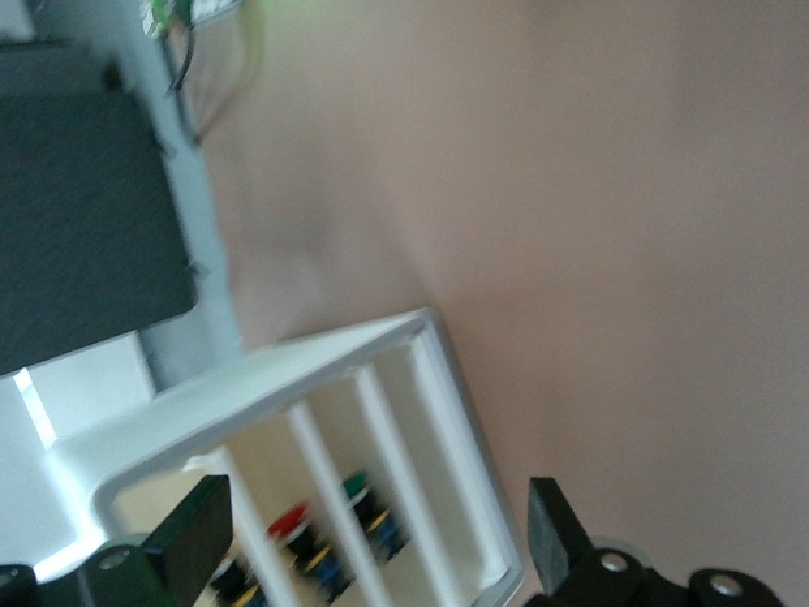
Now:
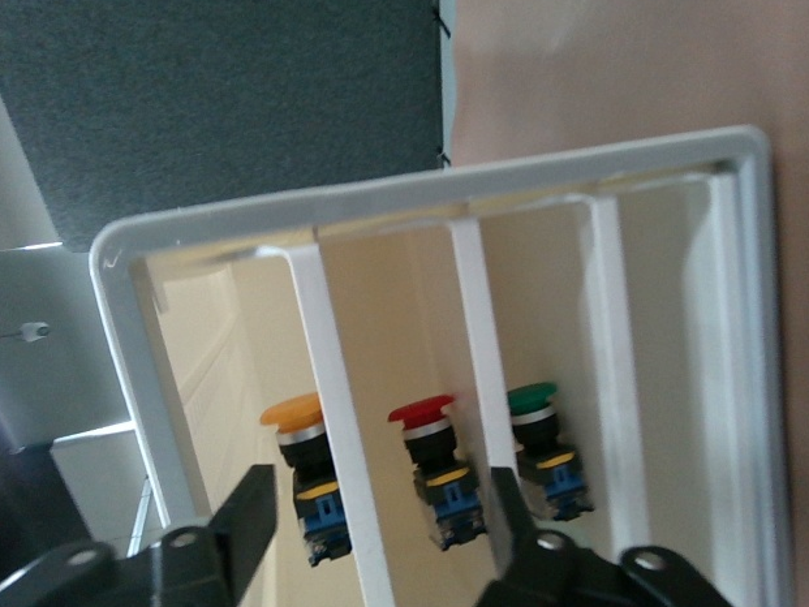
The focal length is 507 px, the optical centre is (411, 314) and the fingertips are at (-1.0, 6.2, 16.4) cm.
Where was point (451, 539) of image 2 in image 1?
[330, 599]
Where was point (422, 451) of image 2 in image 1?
[298, 546]
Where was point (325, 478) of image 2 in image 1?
[243, 590]
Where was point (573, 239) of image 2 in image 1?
[355, 386]
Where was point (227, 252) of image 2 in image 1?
[169, 468]
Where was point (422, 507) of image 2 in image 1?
[308, 583]
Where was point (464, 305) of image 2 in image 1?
[308, 447]
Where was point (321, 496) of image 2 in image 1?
[247, 604]
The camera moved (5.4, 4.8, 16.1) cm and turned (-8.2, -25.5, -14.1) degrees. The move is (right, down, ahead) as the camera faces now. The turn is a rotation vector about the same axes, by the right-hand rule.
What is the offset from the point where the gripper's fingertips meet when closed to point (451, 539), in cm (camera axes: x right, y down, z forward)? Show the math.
Match in image 1: (330, 599)
Lens distortion: small
Without the rotation = (330, 599) rotated by (8.2, 25.5, 14.1) degrees = (500, 511)
Parallax in x = 500 - 451 = 49 px
Pixels from centre = 500 - 411 = 89 px
Depth = (focal length * move right - pixels from centre * move ahead) / parallax = (507 * 5.4 - 89 * 16.1) / 49 = (2737.8 - 1432.9) / 49 = 1304.9 / 49 = 26.6 cm
Right of the camera ≈ 2.1 cm
Down from the camera ≈ 12.0 cm
Offset = (right, down, depth) - fingertips = (2.1, 12.0, 26.6) - (-1.0, 6.2, 16.4) = (3.1, 5.8, 10.2) cm
Between the fingers? no
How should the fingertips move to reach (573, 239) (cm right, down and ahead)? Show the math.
Match in image 1: (355, 386)
Lens distortion: small
Without the rotation = (355, 386) rotated by (8.2, 25.5, 14.1) degrees = (577, 327)
Parallax in y = 327 - 239 = 88 px
Pixels from centre = 327 - 314 = 13 px
Depth = (focal length * move down - pixels from centre * move ahead) / parallax = (507 * 4.8 - 13 * 16.1) / 88 = (2433.6 - 209.3) / 88 = 2224.3 / 88 = 25.3 cm
Right of the camera = (x - centre x) * depth / focal length = (573 - 411) * 25.3 / 507 = 8.1 cm
Down from the camera = (y - centre y) * depth / focal length = (239 - 314) * 25.3 / 507 = -3.7 cm
Offset = (right, down, depth) - fingertips = (8.1, -3.7, 25.3) - (-1.0, 6.2, 16.4) = (9.1, -9.9, 8.9) cm
Between the fingers? no
